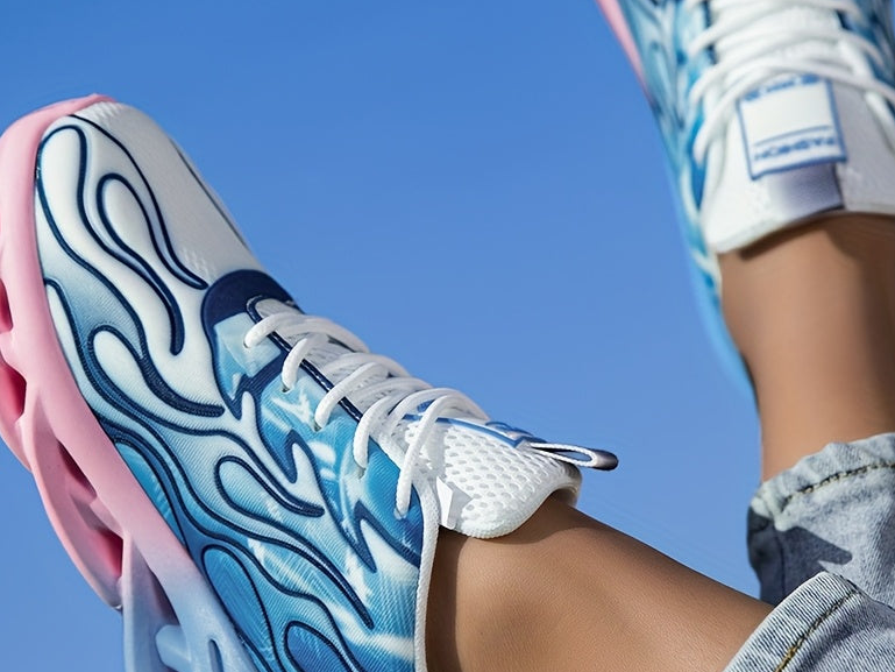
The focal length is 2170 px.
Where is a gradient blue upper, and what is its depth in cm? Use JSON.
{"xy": [265, 507], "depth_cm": 64.7}
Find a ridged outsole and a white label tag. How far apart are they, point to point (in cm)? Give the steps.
Ridged outsole: at (175, 642), depth ≈ 66.0 cm
White label tag: at (790, 126), depth ≈ 79.6 cm
Difference across the image ≈ 26.8 cm
Depth difference = 79.6 - 66.0 = 13.6 cm
Distance = sqrt(difference across the image^2 + depth difference^2) = sqrt(26.8^2 + 13.6^2) = 30.1 cm
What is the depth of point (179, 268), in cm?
70.0
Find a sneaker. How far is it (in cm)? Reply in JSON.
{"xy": [251, 545], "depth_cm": 64.7}
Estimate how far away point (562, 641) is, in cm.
57.5
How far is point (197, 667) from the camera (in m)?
0.650
